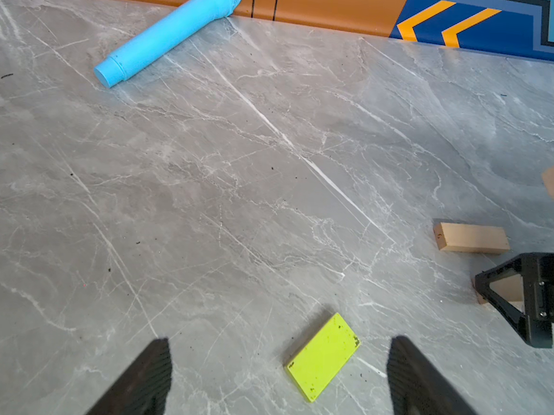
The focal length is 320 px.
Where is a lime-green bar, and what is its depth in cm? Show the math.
Position in the image: (323, 356)
Opposite edges: (297, 385), (351, 329)
Span in the image = √((351 − 297)² + (385 − 329)²) = 78 px
True span ≈ 6.0 cm
Distance from the camera = focal length × true span / span in the image = 320 × 6.0 / 78 = 24.6 cm
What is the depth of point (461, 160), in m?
0.41
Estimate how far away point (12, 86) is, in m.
0.35
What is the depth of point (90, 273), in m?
0.27
